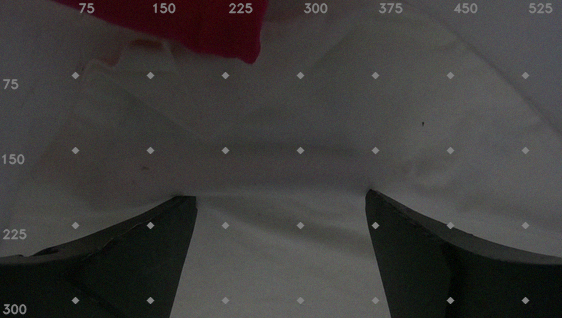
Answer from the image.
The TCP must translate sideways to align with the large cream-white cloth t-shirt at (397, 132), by fifty-nine millimetres to the right.
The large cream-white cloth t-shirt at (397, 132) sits one hundred forty-six millimetres from the camera.
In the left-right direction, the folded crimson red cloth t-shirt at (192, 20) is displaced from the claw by twenty-four millimetres to the left.
